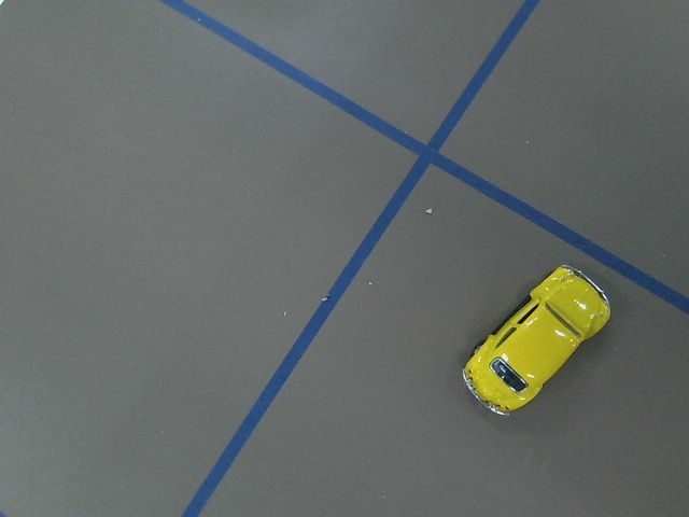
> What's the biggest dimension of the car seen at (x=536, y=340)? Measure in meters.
About 0.108 meters.
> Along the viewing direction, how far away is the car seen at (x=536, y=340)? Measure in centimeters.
About 31.6 centimeters.
